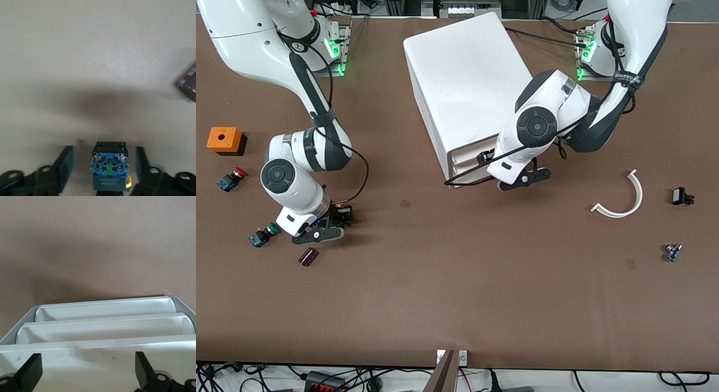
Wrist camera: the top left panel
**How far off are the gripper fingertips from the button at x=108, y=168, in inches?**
0.6in

